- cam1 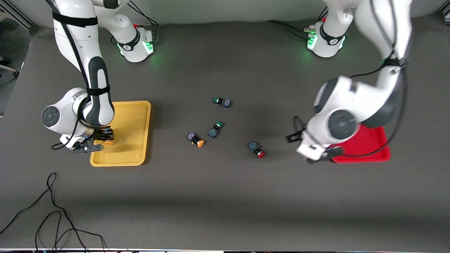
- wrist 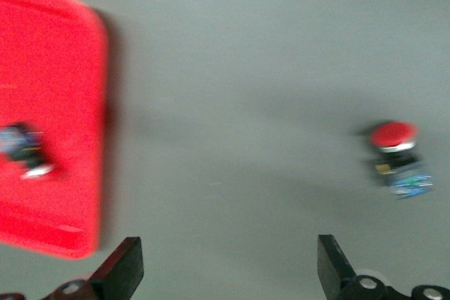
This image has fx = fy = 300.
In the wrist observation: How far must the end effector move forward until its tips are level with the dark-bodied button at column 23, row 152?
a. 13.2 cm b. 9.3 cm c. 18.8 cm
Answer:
c. 18.8 cm
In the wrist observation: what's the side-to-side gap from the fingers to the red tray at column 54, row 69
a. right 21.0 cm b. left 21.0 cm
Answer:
b. left 21.0 cm
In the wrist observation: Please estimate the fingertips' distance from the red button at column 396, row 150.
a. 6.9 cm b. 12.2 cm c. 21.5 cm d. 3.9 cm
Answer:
c. 21.5 cm
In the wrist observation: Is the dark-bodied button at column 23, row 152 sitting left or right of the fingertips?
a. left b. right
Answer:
a. left
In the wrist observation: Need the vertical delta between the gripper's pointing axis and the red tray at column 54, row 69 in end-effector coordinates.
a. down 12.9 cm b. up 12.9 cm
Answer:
b. up 12.9 cm
